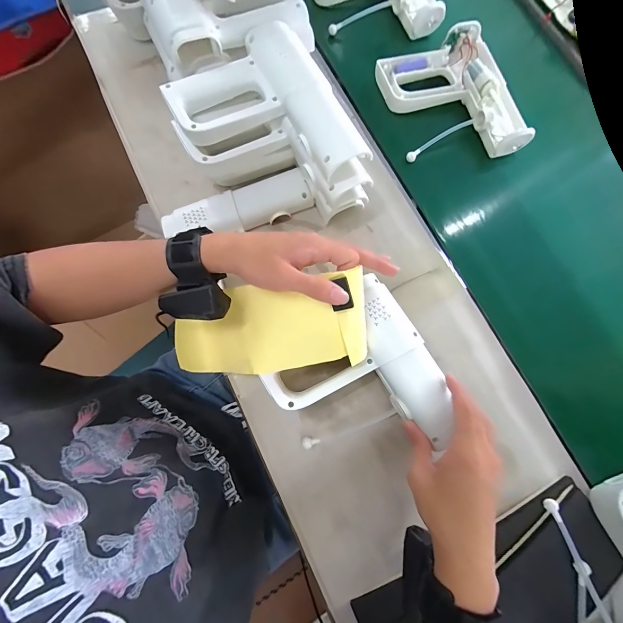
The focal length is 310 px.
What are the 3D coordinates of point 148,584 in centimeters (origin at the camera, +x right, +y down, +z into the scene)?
(-13.0, 21.9, 25.0)

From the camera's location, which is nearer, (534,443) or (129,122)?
(534,443)

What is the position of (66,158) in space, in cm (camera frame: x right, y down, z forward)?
(-83.2, -52.0, 105.8)

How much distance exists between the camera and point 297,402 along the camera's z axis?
0.338 meters

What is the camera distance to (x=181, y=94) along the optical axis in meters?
0.368

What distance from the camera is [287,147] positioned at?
1.372ft

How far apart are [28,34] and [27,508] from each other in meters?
1.279

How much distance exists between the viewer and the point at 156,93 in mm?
491

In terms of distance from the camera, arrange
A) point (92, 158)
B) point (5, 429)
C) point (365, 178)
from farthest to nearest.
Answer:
point (92, 158) → point (365, 178) → point (5, 429)

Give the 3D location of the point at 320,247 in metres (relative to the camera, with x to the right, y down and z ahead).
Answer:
(0.008, -0.059, 0.289)

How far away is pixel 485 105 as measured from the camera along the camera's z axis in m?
0.480

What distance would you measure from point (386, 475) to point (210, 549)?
20.9cm

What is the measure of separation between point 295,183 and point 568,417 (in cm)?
96.8

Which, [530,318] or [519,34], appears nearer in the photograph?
[519,34]

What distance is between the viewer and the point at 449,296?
42.5cm

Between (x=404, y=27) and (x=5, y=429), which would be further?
(x=404, y=27)

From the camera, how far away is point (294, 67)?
1.206 feet

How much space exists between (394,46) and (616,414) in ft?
3.237

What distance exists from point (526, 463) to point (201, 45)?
25.21 inches

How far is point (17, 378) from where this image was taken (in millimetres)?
305

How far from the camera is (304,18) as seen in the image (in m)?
0.398

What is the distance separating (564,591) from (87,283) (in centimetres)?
60.5

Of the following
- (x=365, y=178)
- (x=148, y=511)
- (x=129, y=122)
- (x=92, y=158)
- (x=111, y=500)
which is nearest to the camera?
(x=111, y=500)
